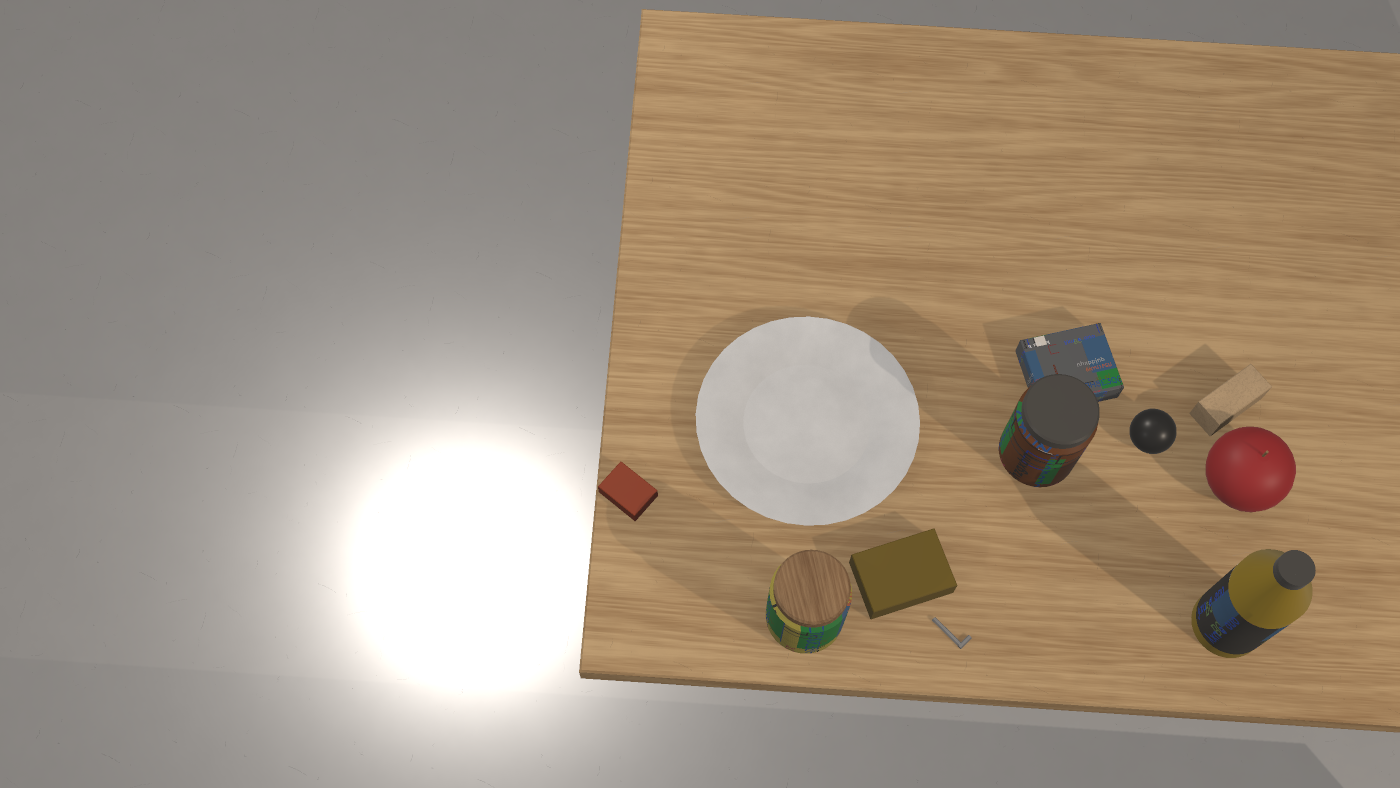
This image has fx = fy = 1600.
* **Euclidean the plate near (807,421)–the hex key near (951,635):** 0.24 m
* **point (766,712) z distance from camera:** 2.19 m
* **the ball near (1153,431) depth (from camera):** 1.48 m
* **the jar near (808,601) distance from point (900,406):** 0.25 m
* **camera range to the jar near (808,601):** 1.35 m
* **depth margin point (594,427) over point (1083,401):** 0.93 m
